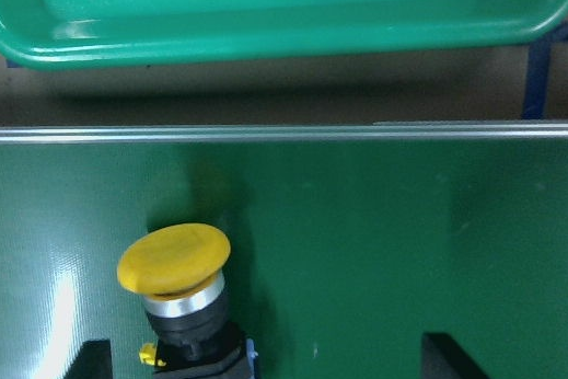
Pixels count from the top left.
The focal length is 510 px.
does the gripper need to shift left to line up with the yellow button located at 175,257
(Y/N)
Y.

Tell me the distance from the viewpoint to the yellow button located at 175,257. In cm, please. A rough figure will do.
17 cm.

